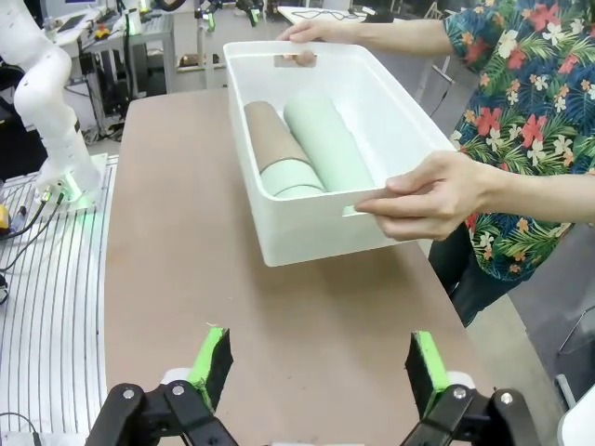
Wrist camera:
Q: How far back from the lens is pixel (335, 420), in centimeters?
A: 42.7 centimeters
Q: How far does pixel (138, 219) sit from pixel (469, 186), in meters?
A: 0.586 meters
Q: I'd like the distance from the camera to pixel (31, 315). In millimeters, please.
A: 586 millimeters
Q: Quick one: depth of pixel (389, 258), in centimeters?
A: 61.8 centimeters
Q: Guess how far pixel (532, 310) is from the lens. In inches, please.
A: 65.3 inches
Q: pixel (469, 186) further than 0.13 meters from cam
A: Yes
